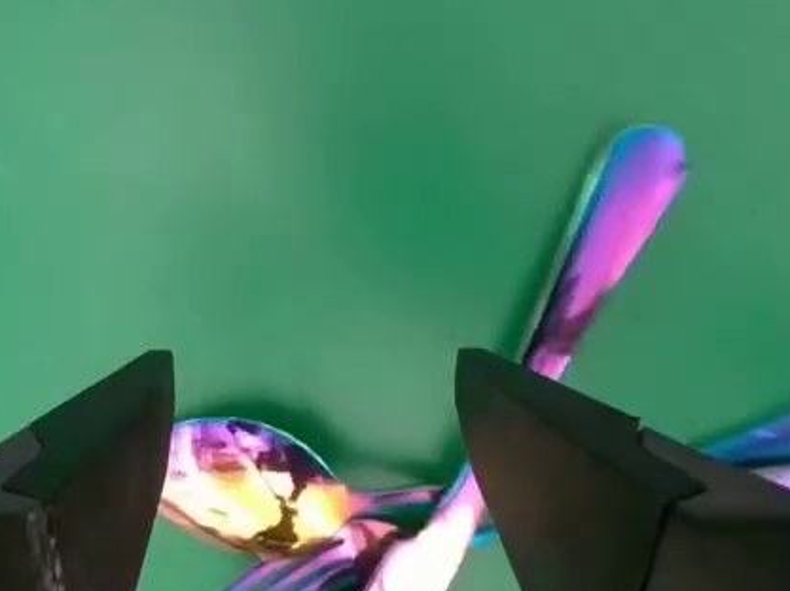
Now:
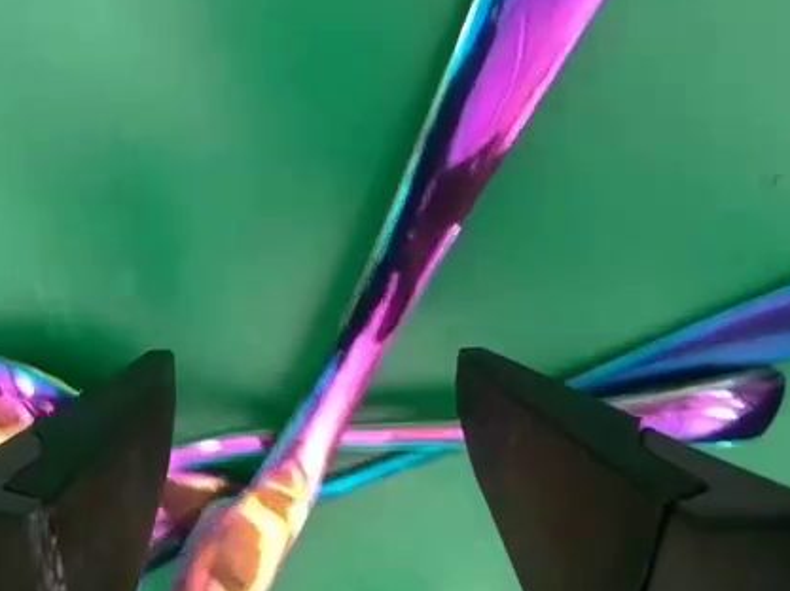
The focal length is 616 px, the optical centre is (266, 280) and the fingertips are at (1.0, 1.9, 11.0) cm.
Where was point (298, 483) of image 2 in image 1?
[454, 533]
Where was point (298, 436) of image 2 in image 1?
[457, 494]
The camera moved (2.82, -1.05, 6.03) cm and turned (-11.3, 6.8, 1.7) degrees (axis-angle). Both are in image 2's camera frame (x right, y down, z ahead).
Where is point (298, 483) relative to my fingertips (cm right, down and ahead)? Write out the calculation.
Match in image 1: (454, 533)
Lens distortion: small
With the camera's turn undone = (454, 533) rotated by (11.3, -6.8, -1.7) degrees = (373, 391)
Disparity in y = 391 − 483 = -92 px
Pixels from centre = 391 − 280 = 111 px
Depth = (focal length × move down − pixels from centre × move ahead) ÷ disparity = (616 × (-1.05) − 111 × 6.03) ÷ (-92) = (-646.8 − 669.33) ÷ (-92) = -1316.13 ÷ (-92) = 14.3 cm
Right of the camera = (x − centre x) × depth ÷ focal length = (298 − 266) × 14.3 ÷ 616 = 0.7 cm
Down from the camera = (y − centre y) × depth ÷ focal length = (483 − 280) × 14.3 ÷ 616 = 4.7 cm
Offset = (right, down, depth) − fingertips = (0.7, 4.7, 14.3) − (1.0, 1.9, 11.0) = (-0.3, 2.8, 3.3) cm
Between the fingers? no
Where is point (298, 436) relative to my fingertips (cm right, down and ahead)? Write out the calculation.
Match in image 1: (457, 494)
Lens distortion: small
With the camera's turn undone = (457, 494) rotated by (11.3, -6.8, -1.7) degrees = (377, 357)
Disparity in x = 377 − 298 = 79 px
Pixels from centre = 377 − 266 = 111 px
Depth = (focal length × move right − pixels from centre × move ahead) ÷ disparity = (616 × 2.82 − 111 × 6.03) ÷ 79 = (1737.12 − 669.33) ÷ 79 = 1067.79 ÷ 79 = 13.5 cm
Right of the camera = (x − centre x) × depth ÷ focal length = (298 − 266) × 13.5 ÷ 616 = 0.7 cm
Down from the camera = (y − centre y) × depth ÷ focal length = (436 − 280) × 13.5 ÷ 616 = 3.4 cm
Offset = (right, down, depth) − fingertips = (0.7, 3.4, 13.5) − (1.0, 1.9, 11.0) = (-0.3, 1.5, 2.5) cm
Between the fingers? no
